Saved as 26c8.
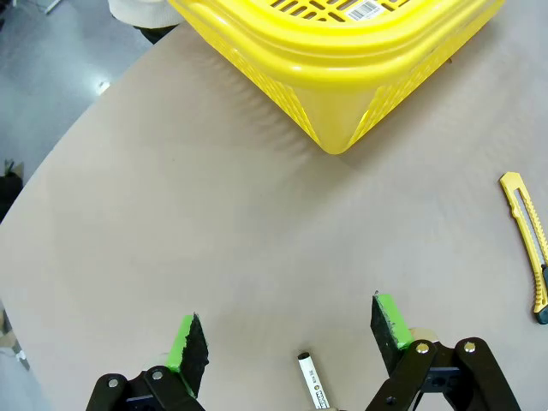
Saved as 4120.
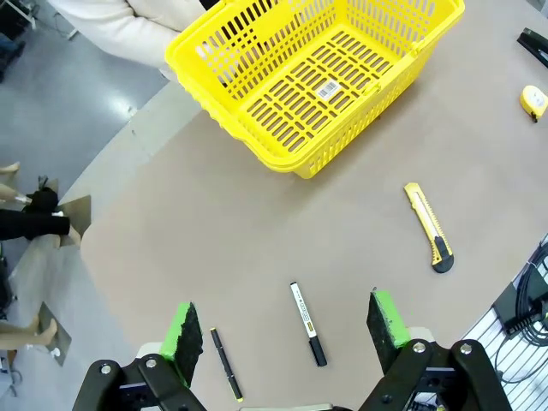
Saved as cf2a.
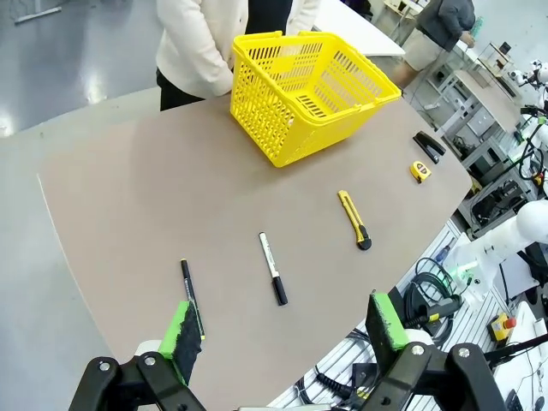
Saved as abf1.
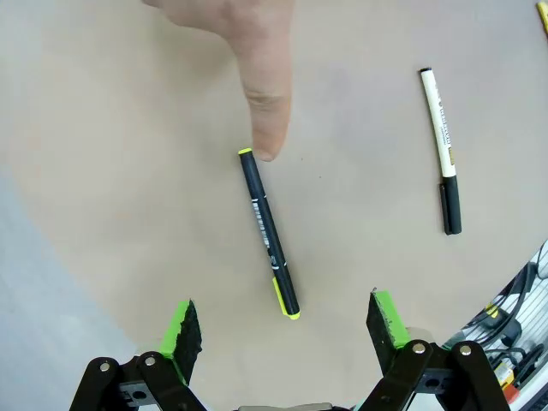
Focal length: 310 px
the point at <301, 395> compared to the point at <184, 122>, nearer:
the point at <184, 122>
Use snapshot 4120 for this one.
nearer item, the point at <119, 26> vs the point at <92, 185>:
the point at <119, 26>
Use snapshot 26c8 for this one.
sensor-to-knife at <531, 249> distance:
20.0 cm
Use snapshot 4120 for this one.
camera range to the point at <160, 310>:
50.4 cm
